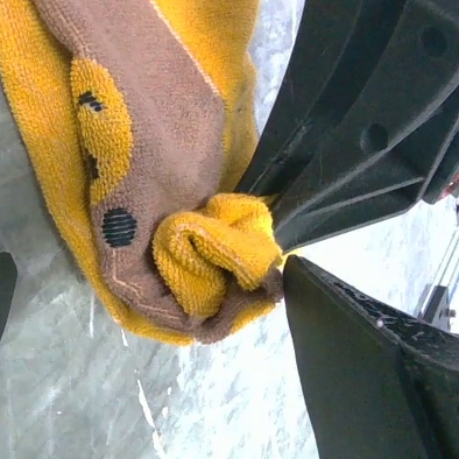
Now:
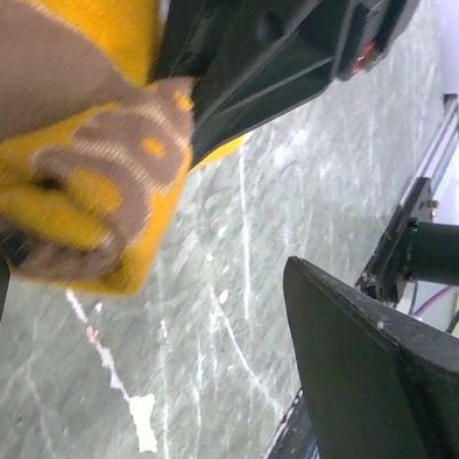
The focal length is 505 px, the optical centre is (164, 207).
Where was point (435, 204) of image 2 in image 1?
[451, 314]
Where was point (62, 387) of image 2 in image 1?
out of view
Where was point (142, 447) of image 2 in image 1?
out of view
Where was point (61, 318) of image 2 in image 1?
[131, 421]
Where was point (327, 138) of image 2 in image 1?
[362, 246]
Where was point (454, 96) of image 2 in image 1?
out of view
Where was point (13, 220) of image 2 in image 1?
moved
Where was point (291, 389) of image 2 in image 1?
out of view
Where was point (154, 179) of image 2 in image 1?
moved
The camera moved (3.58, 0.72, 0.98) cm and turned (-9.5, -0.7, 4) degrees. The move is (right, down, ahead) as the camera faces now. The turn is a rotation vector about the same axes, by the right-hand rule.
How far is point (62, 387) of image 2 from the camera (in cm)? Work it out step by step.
In image 1: out of view, so can't triangulate
Depth ≈ 20.5 cm
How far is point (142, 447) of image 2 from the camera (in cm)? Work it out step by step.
In image 1: out of view, so can't triangulate
Depth ≈ 24.7 cm
